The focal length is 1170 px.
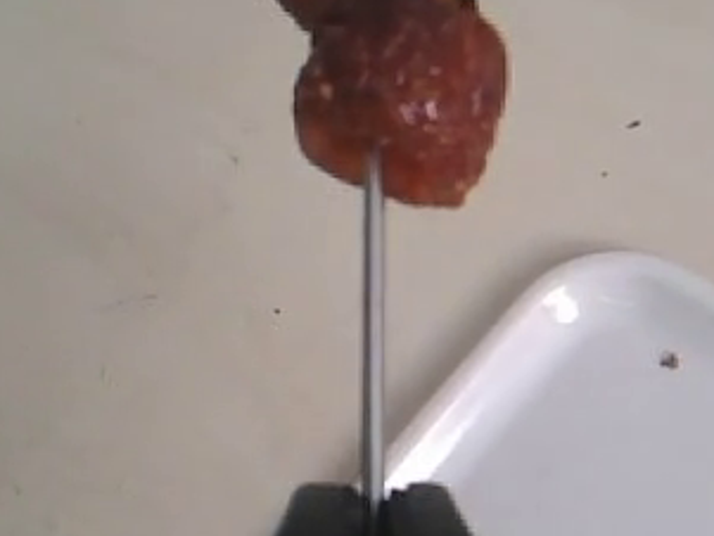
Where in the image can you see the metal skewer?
(371, 340)

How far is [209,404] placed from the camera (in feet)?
1.21

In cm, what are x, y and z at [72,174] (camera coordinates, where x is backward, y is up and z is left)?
(-45.8, 3.7, 11.1)

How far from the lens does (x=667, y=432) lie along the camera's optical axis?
0.30 m

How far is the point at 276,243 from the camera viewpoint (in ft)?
1.29

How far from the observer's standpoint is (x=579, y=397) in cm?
31.8

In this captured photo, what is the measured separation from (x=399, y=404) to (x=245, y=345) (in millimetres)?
62

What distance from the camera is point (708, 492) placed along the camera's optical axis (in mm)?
291

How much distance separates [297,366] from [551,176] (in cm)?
9.9

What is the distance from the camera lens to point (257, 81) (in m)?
0.44

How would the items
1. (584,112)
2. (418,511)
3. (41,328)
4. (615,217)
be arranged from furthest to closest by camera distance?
1. (41,328)
2. (584,112)
3. (615,217)
4. (418,511)

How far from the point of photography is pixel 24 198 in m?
0.46

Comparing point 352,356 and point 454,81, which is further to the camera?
point 352,356

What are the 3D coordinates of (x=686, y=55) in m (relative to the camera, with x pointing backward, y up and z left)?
(-0.371, 0.067, -0.105)

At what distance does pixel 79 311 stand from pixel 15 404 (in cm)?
3.8

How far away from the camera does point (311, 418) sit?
0.35m

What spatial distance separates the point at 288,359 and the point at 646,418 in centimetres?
11.5

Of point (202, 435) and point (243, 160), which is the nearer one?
point (202, 435)
